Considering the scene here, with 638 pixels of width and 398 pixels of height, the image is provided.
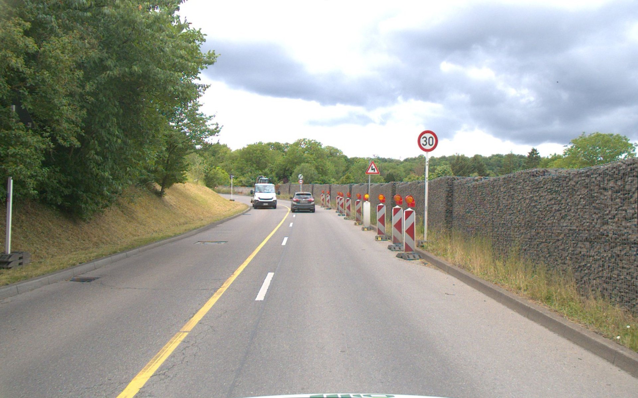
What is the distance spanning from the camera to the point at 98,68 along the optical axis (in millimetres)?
12875

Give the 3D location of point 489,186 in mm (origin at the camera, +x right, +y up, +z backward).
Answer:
(3746, 205, -12169)

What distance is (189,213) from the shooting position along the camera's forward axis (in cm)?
2971

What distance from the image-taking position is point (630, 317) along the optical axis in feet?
20.6

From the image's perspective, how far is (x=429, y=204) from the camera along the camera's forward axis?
17.8m

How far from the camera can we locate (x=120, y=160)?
53.5ft

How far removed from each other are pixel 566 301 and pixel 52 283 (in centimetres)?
824

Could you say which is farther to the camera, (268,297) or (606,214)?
(268,297)

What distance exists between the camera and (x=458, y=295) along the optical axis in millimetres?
8696

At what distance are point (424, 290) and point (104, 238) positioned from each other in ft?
35.3

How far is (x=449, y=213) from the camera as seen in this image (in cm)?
1572

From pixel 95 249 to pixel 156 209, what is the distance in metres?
9.94

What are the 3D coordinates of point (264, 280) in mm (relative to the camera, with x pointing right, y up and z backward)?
(-1115, -1516, -10032)

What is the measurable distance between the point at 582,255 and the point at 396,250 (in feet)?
24.9

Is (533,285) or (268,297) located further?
(268,297)

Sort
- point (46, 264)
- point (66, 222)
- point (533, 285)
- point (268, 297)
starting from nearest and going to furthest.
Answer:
point (533, 285) → point (268, 297) → point (46, 264) → point (66, 222)

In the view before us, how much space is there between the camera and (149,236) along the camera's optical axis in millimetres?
18011

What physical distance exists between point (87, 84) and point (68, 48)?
3.08m

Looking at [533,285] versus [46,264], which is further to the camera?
[46,264]

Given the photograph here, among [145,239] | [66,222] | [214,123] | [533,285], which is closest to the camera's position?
[533,285]

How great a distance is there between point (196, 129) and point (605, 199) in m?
21.8

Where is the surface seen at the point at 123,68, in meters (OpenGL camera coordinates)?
(-4.80, 2.90, -12.81)

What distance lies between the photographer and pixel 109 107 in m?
12.7
